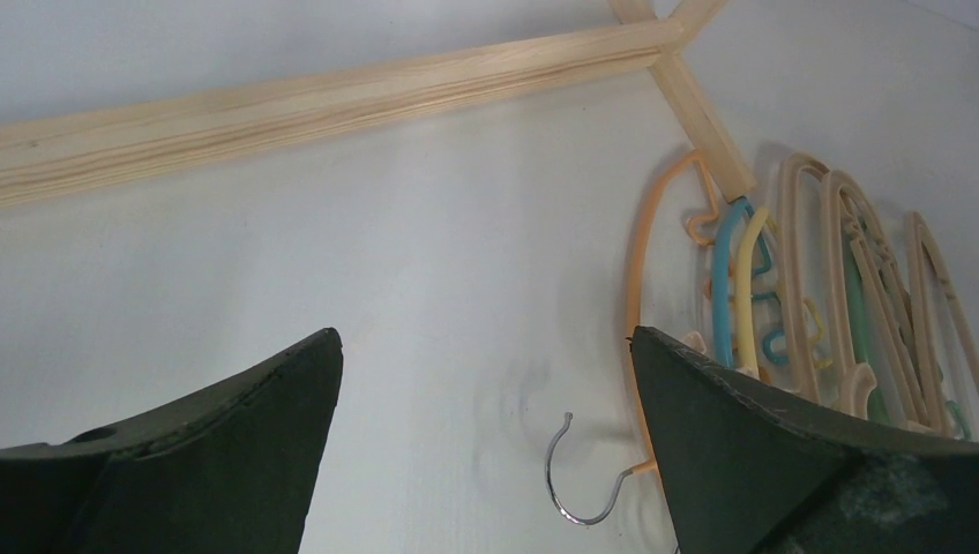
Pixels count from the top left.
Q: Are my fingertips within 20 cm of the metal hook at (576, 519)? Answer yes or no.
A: Yes
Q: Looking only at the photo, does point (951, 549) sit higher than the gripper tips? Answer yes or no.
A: No
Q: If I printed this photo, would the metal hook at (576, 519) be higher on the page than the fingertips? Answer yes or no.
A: No
